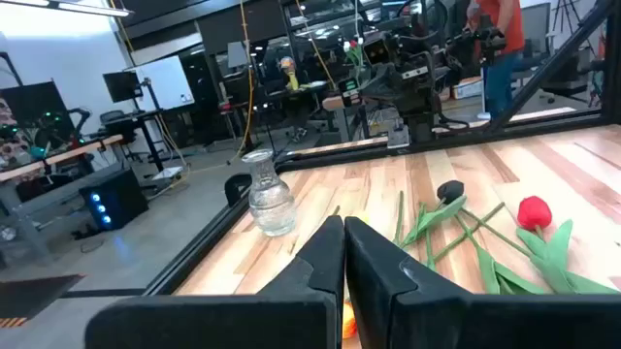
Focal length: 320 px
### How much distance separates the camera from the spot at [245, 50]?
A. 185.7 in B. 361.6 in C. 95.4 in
A

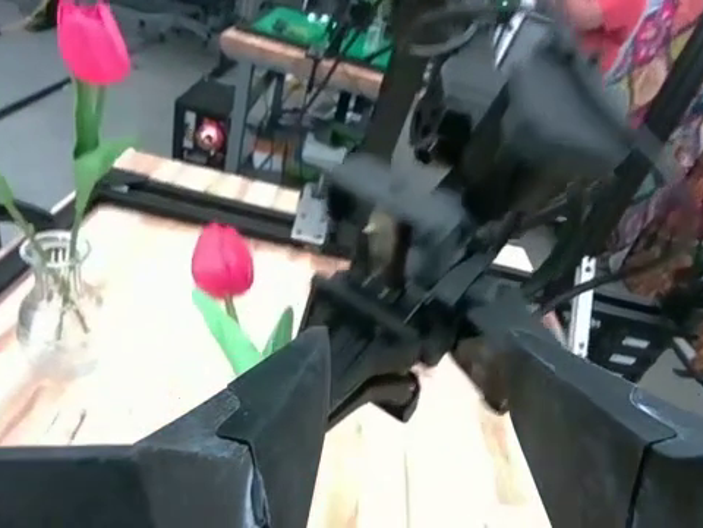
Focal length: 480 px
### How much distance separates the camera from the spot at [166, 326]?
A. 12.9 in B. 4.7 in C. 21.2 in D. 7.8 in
C

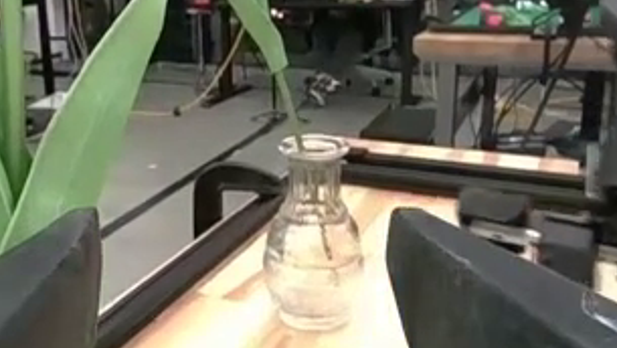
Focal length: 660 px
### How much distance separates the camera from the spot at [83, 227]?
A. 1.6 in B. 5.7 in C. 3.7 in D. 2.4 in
C

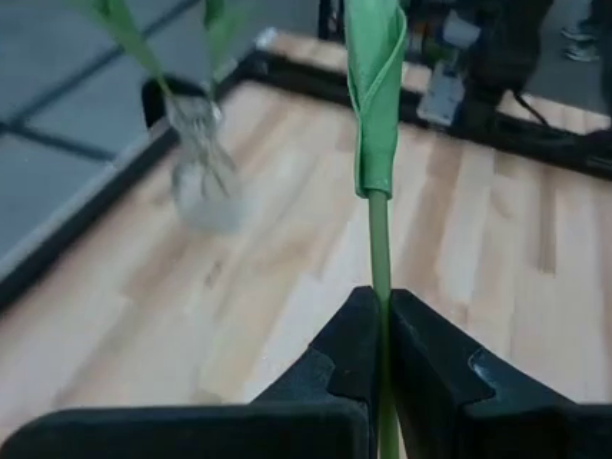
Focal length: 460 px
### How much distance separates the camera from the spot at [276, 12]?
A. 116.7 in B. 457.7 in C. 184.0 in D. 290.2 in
A

